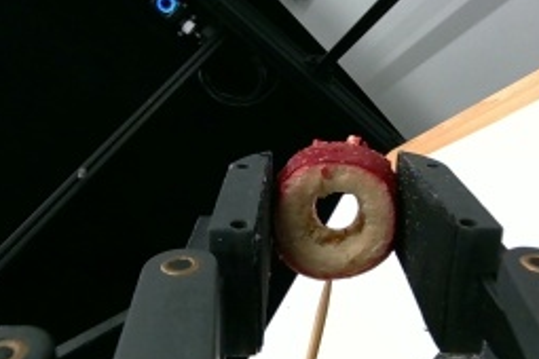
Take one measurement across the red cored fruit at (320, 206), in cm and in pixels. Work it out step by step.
Real size: about 2.4 cm
Endpoints: (277, 206), (394, 206)
Size in pixels = 394 - 277 = 117 px
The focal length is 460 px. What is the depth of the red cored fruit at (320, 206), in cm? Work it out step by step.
Depth = focal length * real size / size in pixels = 460 * 2.4 / 117 = 9.4 cm
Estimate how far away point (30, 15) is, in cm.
118.0
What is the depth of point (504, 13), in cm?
131.5
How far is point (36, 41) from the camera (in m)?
1.17
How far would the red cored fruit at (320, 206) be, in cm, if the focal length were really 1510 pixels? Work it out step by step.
Depth = focal length * real size / size in pixels = 1510 * 2.4 / 117 = 31.0 cm
